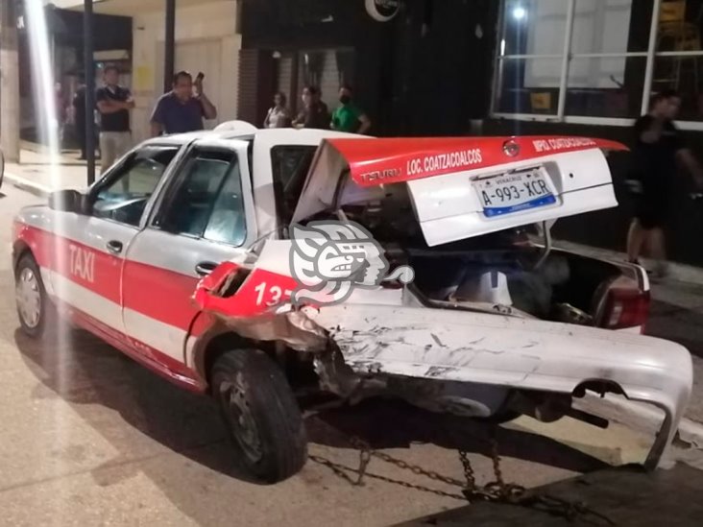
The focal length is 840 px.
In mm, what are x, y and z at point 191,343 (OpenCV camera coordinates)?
(-782, 390, 4121)

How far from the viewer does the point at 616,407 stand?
5.03m

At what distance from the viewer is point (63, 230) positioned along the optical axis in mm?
5324

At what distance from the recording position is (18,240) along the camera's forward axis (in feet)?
19.1

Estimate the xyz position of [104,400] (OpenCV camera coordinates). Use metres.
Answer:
(-1.43, 0.80, 4.88)

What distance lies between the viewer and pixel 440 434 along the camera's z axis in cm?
470

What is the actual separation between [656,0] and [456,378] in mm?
7147

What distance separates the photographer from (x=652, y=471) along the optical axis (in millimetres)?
4105

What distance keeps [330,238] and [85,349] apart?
2.77m

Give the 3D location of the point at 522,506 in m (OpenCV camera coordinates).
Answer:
(0.77, 1.09, 3.78)

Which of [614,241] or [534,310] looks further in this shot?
[614,241]

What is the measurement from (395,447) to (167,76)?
26.9ft

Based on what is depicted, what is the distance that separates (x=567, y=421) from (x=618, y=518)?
1395 millimetres

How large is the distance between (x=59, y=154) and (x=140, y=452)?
1863 cm

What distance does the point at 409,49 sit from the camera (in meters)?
11.8

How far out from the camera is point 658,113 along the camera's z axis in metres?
7.54

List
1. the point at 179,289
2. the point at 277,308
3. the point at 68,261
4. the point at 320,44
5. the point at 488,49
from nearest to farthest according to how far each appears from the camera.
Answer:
1. the point at 277,308
2. the point at 179,289
3. the point at 68,261
4. the point at 488,49
5. the point at 320,44

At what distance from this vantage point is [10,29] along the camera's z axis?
17.5 meters

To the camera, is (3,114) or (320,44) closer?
(320,44)

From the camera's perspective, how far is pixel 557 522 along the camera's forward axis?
3.60 meters

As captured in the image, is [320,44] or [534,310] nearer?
[534,310]

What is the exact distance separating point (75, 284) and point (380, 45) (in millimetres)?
8043

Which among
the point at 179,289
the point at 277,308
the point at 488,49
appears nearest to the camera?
the point at 277,308
